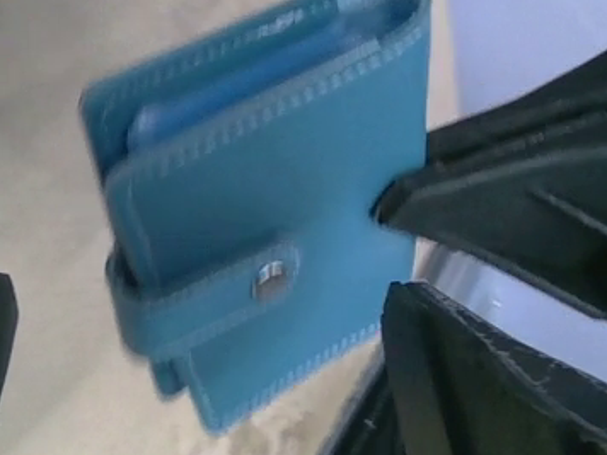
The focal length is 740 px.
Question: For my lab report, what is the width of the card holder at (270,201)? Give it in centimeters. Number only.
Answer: 7.9

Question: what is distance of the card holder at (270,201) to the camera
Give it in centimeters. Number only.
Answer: 15.4

